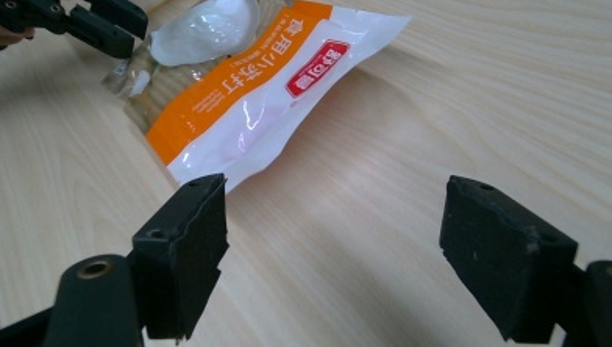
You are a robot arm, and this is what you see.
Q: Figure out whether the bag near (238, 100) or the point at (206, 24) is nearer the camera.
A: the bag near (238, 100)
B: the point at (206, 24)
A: A
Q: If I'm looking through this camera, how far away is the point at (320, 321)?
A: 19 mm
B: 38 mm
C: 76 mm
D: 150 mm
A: D
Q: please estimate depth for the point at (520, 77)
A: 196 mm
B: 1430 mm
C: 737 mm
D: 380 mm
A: A
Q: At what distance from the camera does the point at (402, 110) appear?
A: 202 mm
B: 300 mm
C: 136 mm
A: A
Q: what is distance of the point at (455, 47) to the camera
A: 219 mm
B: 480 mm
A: A
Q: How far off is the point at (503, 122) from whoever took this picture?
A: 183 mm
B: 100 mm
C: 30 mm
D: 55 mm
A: A
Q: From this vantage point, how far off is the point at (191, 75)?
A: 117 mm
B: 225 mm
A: B
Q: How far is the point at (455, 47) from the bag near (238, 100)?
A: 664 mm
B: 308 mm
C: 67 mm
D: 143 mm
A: D
